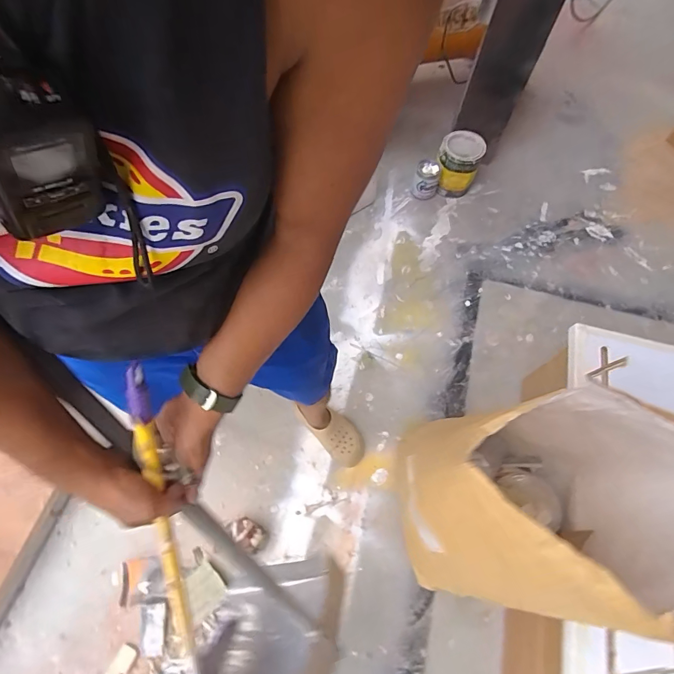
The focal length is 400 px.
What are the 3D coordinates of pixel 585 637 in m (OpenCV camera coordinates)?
(0.481, 0.582, 0.773)

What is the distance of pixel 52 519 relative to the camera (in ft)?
3.755

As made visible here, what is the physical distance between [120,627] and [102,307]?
116.1 cm

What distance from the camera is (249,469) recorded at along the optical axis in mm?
1251

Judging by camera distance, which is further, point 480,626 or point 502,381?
point 502,381

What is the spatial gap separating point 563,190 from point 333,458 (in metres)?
1.442

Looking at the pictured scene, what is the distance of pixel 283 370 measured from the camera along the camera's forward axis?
813mm

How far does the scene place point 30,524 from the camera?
3.569 ft

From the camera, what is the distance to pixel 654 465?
2.306 feet

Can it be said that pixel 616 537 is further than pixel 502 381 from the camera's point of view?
No

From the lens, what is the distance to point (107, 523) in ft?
3.833

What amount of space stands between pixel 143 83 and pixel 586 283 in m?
1.672

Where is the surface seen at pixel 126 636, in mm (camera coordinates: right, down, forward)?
(-556, 791, 1053)

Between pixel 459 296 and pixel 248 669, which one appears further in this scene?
pixel 459 296

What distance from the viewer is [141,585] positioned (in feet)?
3.612

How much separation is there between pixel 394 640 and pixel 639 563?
67.9 centimetres

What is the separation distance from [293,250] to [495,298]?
127.3 cm

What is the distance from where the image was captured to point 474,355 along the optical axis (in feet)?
4.634

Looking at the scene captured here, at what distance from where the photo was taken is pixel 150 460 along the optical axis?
0.447m

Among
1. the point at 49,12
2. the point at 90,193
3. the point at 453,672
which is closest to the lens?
the point at 49,12

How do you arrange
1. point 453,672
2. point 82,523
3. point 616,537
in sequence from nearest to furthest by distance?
point 616,537 < point 453,672 < point 82,523

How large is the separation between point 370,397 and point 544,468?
0.560 meters

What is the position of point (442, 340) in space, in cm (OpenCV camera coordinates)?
(38.4, 1.2, 145.3)
